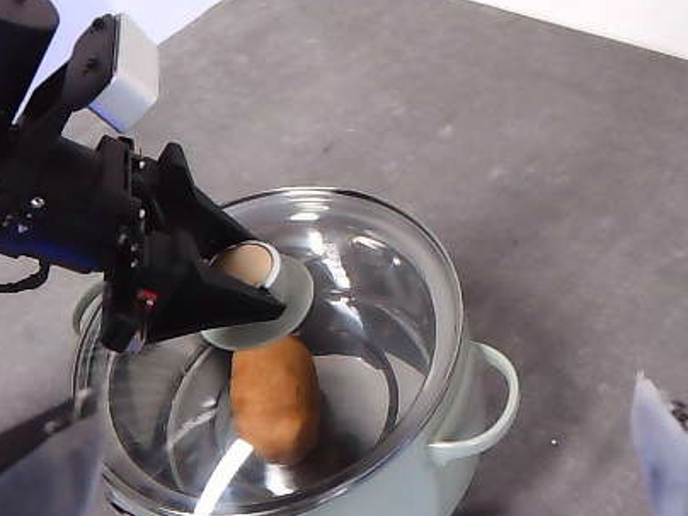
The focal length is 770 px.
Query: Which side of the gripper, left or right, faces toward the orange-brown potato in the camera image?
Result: Left
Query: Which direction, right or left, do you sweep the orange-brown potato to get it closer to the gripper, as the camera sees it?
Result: Right
